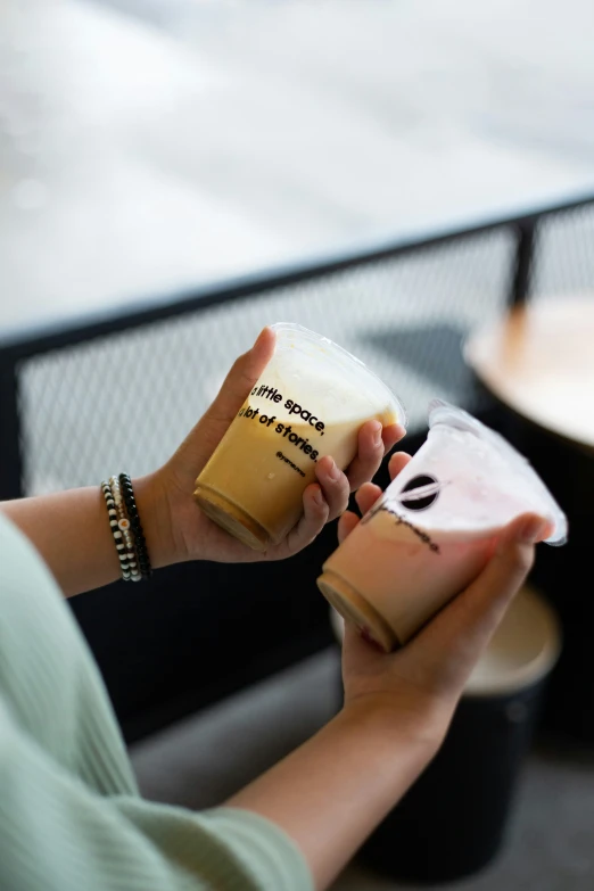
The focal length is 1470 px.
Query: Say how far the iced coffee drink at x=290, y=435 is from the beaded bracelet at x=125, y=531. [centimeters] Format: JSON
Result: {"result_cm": 12.8}
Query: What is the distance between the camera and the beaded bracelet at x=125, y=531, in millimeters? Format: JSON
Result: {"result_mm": 831}
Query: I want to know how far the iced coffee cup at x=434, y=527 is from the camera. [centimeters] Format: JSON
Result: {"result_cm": 72.3}
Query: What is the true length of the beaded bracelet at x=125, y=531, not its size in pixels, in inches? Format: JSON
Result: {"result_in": 2.4}
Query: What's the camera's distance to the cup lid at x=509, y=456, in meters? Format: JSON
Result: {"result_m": 0.753}
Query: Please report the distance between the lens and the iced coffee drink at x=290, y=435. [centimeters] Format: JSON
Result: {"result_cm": 76.3}
